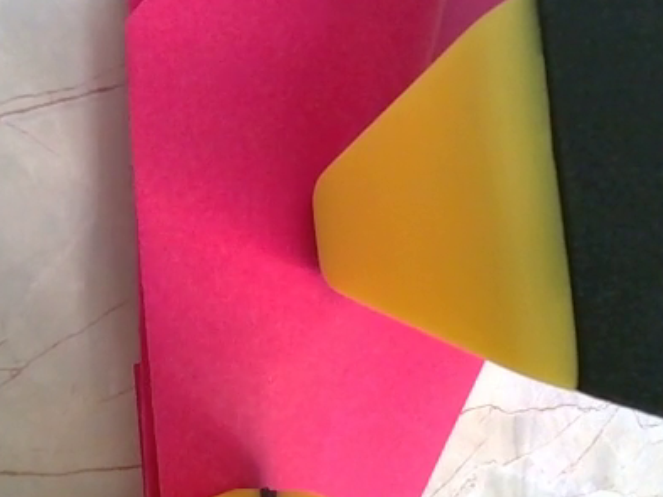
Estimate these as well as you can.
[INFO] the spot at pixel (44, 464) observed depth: 0.078 metres
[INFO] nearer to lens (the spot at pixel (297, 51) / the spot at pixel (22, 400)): The spot at pixel (22, 400)
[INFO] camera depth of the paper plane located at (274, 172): 0.098 metres
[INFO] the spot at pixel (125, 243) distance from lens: 0.085 metres
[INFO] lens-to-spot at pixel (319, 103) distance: 0.103 metres
